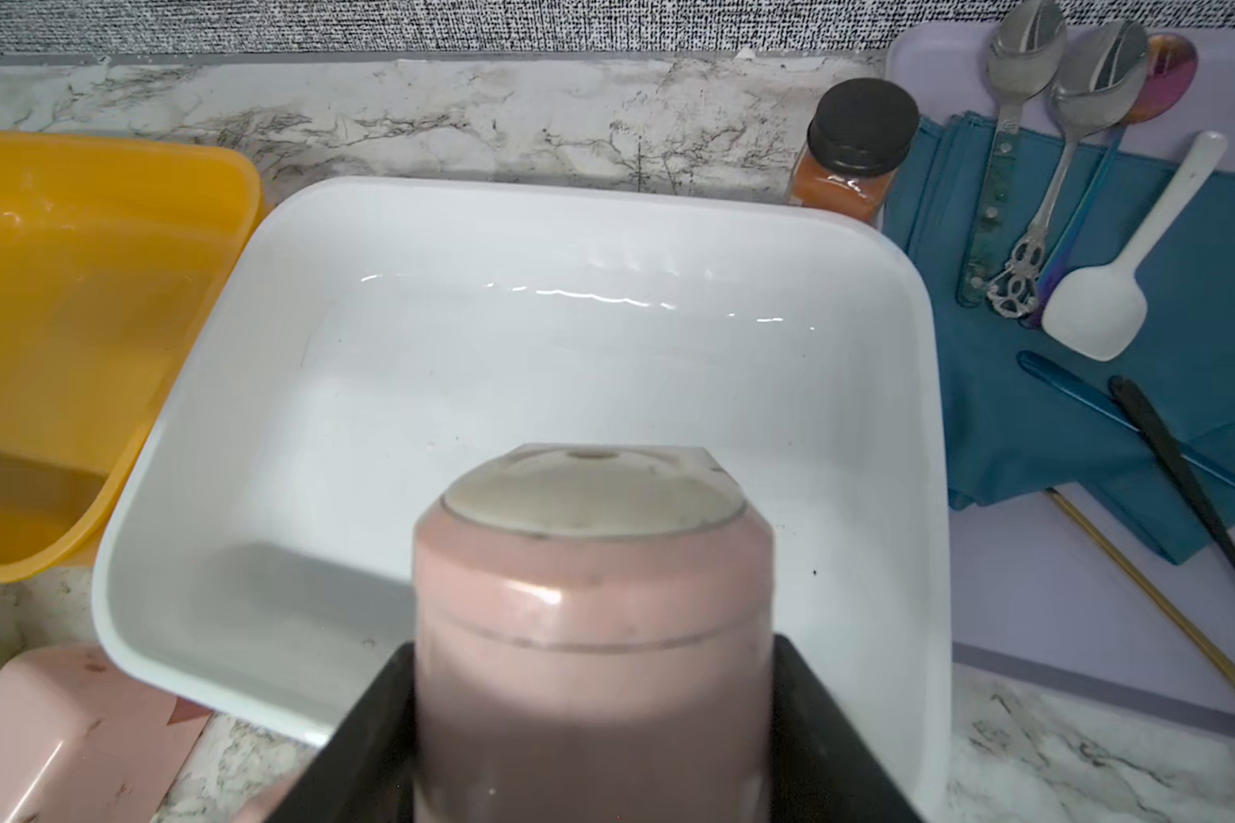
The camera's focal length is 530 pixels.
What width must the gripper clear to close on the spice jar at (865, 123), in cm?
4.2
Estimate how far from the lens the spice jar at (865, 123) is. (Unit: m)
0.233
